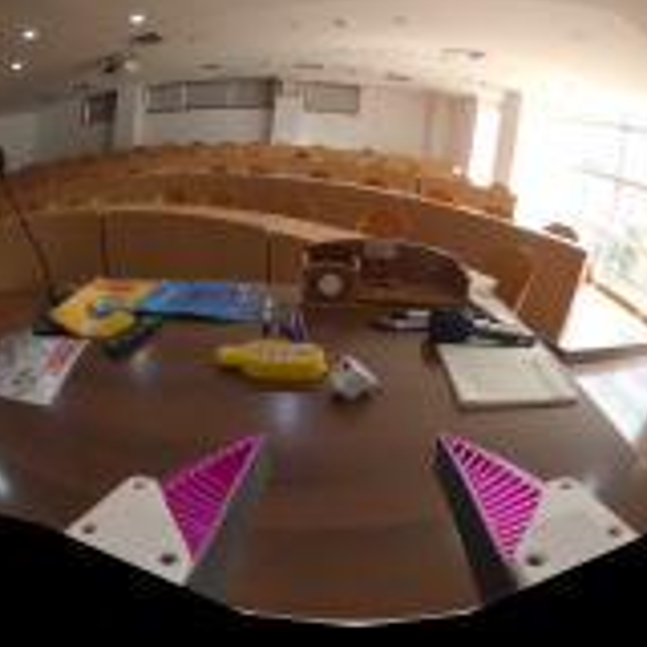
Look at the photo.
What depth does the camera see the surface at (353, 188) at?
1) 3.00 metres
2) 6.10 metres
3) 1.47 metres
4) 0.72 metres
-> 1)
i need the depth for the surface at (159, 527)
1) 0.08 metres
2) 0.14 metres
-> 1)
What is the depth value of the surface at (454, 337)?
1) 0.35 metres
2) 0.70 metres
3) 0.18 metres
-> 2)
